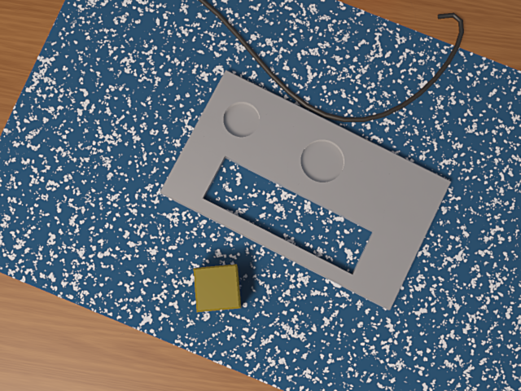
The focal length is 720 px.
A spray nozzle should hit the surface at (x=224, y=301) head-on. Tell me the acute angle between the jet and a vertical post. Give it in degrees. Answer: 0
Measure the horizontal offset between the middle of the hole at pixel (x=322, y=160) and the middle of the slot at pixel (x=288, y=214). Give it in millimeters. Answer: 51
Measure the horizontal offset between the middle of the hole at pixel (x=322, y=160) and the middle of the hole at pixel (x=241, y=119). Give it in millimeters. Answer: 72
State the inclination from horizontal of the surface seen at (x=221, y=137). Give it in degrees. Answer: 0
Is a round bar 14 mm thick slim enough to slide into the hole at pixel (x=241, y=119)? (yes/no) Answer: yes
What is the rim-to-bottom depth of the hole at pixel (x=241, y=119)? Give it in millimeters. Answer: 6
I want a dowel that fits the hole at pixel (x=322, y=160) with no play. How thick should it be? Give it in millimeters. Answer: 35
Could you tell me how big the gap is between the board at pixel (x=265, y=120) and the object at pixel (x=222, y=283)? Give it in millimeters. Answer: 23
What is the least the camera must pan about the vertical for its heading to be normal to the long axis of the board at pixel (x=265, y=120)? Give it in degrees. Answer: 27
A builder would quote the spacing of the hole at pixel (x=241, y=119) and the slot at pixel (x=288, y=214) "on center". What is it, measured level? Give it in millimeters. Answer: 85
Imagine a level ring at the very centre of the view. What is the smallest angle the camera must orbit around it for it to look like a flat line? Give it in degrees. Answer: 81
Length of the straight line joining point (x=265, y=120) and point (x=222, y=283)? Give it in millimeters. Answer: 135
